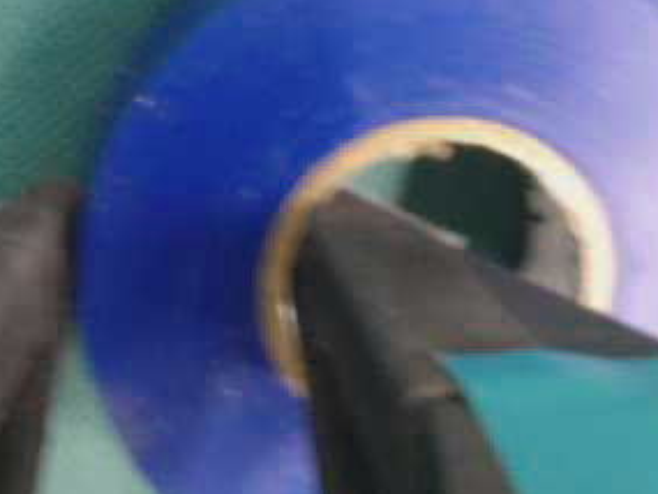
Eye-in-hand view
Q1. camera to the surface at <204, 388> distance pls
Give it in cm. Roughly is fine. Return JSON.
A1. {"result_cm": 15}

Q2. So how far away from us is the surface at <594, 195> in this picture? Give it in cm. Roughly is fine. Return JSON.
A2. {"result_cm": 16}

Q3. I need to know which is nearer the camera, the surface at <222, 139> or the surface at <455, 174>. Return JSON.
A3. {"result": "surface at <222, 139>"}

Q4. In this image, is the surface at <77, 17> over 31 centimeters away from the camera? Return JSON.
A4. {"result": false}

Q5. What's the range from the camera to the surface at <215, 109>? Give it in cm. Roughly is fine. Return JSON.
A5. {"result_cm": 14}

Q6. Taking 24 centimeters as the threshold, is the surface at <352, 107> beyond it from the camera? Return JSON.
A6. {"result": false}

